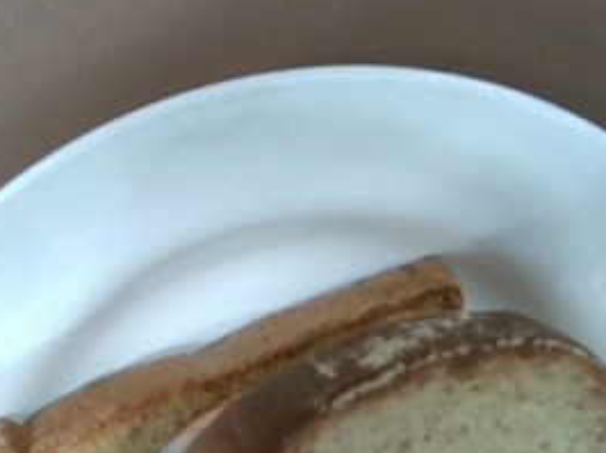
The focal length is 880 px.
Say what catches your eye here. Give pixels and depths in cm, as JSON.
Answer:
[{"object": "plate", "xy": [235, 208], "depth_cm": 18.8}]

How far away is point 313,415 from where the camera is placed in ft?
0.515

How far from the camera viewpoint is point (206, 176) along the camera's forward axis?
0.181 metres

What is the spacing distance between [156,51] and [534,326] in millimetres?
100

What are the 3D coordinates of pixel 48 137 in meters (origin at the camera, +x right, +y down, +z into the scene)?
(-0.056, -0.019, 0.197)

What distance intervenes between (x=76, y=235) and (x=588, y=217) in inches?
4.28

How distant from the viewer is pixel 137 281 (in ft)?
0.629

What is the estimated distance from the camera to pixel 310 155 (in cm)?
18.3

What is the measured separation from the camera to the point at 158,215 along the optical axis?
0.183 meters

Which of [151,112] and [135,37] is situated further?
[135,37]

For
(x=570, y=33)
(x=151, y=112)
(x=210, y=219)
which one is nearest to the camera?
(x=151, y=112)

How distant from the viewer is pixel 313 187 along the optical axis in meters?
0.188

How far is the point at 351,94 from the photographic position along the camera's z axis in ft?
0.576

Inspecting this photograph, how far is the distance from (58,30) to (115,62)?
1.3 centimetres

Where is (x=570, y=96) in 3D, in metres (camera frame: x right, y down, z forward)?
(0.064, -0.030, 0.215)

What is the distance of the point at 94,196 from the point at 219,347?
0.046 meters

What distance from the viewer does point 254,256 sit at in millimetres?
198

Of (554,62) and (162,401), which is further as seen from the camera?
(554,62)
